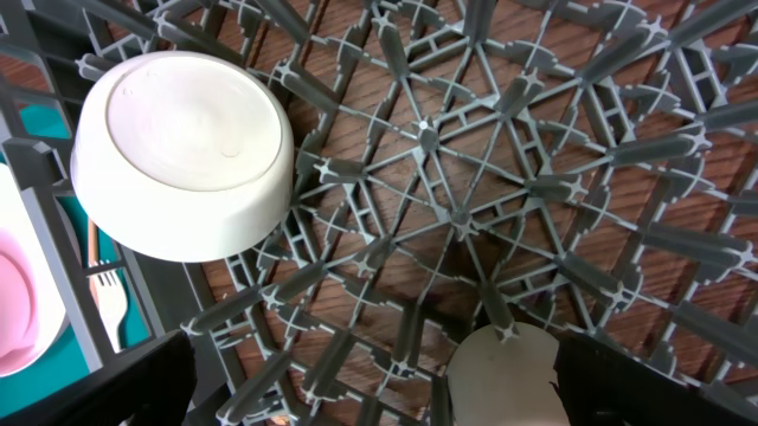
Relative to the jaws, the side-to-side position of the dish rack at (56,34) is 22.5 cm to the left.
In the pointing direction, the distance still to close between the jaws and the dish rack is 22.0 cm.
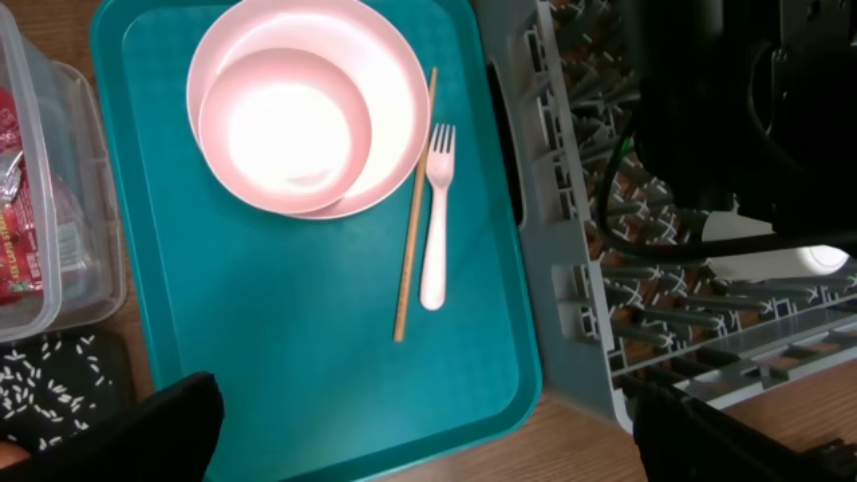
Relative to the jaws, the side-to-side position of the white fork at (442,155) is 1.1 cm to the right.
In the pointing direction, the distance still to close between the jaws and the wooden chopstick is 34.0 cm.
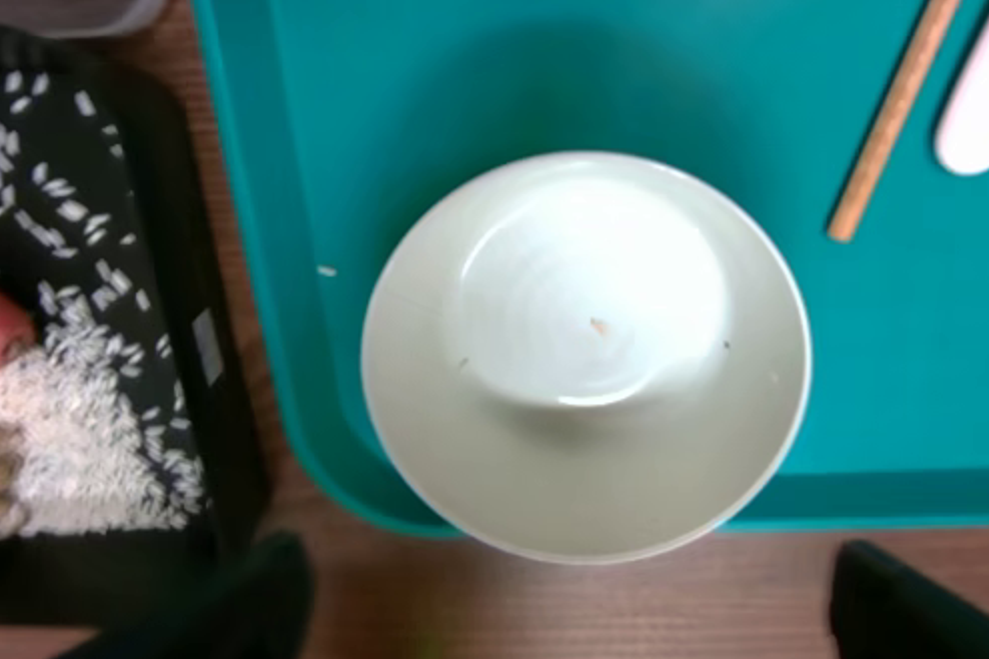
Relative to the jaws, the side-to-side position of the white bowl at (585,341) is 0.5 cm to the right.
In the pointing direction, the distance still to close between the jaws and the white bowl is 12.3 cm.
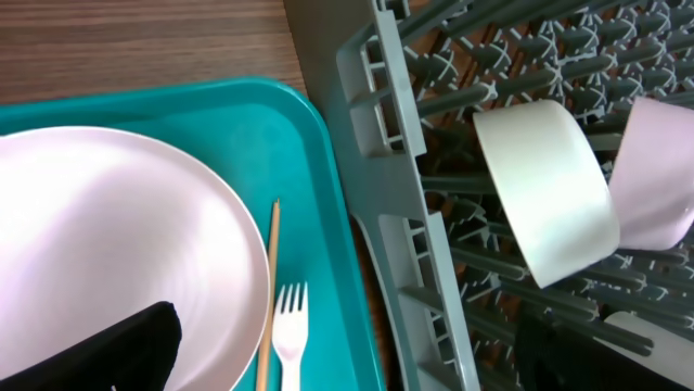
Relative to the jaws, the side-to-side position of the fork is 3.9 cm to the left.
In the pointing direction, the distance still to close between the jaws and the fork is 10.7 cm.
